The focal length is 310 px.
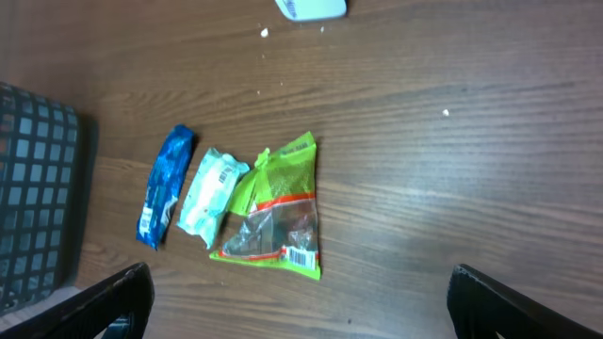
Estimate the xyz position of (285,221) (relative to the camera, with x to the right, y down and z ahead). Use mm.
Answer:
(-16, 62, 353)

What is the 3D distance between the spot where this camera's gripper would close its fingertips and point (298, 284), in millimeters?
316

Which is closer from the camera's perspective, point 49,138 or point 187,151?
point 187,151

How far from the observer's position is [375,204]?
35.9 centimetres

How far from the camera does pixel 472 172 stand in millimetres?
321

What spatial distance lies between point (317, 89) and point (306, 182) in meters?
0.127

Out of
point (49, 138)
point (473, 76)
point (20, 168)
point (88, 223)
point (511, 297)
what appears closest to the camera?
point (511, 297)

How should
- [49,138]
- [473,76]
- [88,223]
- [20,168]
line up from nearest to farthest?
[473,76]
[20,168]
[49,138]
[88,223]

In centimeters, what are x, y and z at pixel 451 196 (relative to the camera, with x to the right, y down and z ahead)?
(16.5, 3.1, 32.7)

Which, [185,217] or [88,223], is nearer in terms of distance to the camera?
[185,217]

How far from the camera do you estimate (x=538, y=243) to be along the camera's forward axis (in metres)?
0.292

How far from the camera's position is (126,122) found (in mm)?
555

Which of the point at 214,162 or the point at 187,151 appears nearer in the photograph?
the point at 214,162

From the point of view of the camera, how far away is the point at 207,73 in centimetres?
48.6

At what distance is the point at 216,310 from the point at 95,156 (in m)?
0.382

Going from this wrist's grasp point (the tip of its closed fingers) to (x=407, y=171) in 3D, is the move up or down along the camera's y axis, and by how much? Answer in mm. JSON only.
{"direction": "up", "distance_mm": 30}

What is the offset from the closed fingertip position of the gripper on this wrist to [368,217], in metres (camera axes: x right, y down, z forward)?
(0.083, 0.023, 0.266)

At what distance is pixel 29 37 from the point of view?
0.733 meters

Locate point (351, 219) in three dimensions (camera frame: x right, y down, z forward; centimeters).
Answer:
(6.4, 6.3, 36.9)

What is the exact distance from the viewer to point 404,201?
13.61 inches

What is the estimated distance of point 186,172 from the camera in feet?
1.575

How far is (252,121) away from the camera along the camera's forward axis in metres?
0.442

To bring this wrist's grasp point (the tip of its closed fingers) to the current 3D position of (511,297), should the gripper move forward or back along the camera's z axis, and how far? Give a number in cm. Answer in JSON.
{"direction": "back", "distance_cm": 2.5}

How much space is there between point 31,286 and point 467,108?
697 millimetres

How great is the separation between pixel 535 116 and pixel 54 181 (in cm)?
68.3

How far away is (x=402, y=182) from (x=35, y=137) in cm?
55.1

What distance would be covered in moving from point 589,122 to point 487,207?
0.118m
